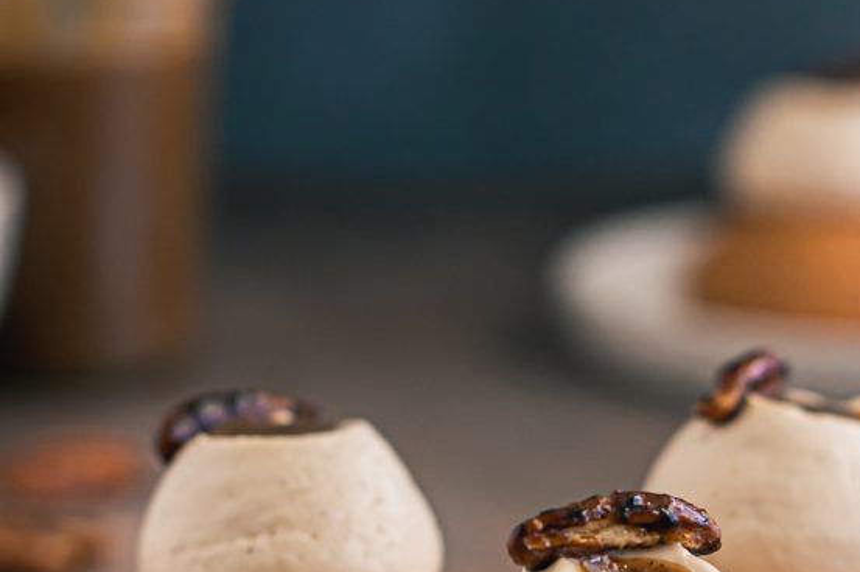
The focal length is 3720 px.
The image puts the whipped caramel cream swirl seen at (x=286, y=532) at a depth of 52.9 cm.
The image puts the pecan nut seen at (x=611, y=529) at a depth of 48.1 cm.
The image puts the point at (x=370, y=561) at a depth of 53.6 cm.
